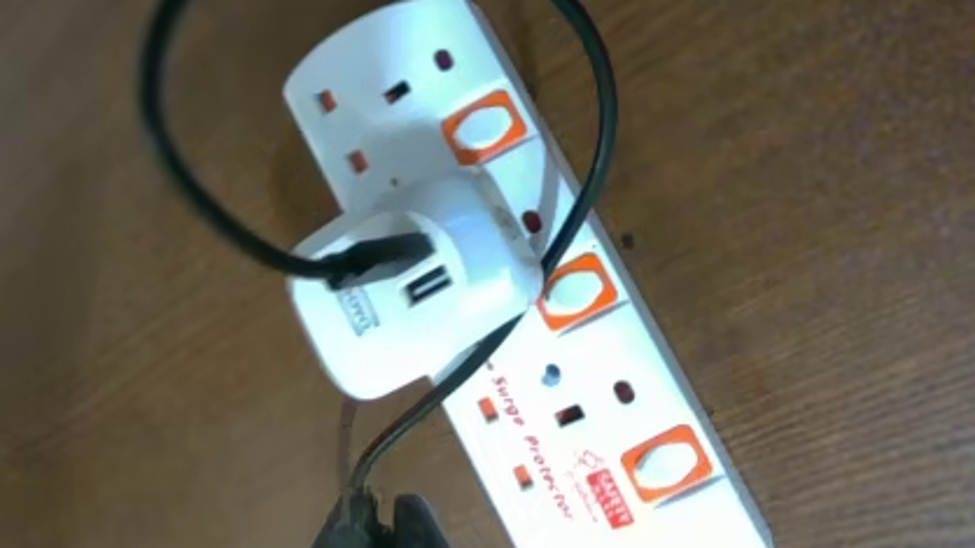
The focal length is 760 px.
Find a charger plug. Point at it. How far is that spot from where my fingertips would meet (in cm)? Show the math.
Where the fingertips would meet: pixel (388, 528), depth ≈ 9.5 cm
Charger plug: pixel (400, 322), depth ≈ 20.1 cm
Forward = object depth - fingertip depth = 20.1 - 9.5 = 10.6 cm
Right of the fingertips ≈ 0.3 cm
Down from the fingertips ≈ -1.6 cm
Distance = sqrt(forward^2 + right^2 + down^2) = sqrt(10.6^2 + 0.3^2 + (-1.6)^2) = 10.7 cm
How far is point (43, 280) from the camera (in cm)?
34.0
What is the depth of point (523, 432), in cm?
22.3
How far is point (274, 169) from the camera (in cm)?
28.2
